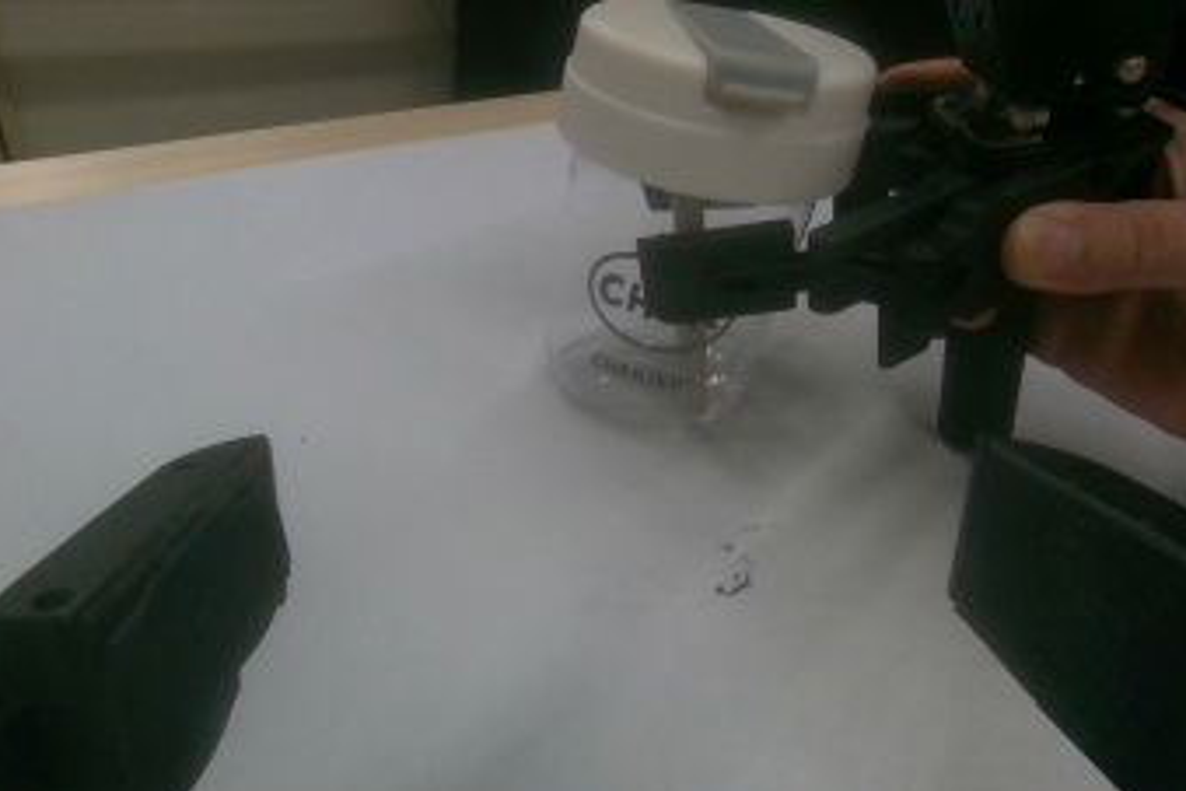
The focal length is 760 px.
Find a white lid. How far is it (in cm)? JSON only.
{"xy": [711, 96], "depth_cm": 17.1}
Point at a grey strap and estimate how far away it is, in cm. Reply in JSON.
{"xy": [764, 68], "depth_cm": 16.9}
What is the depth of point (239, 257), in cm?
30.5
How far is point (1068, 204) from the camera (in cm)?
16.8
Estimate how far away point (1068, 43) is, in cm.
16.9
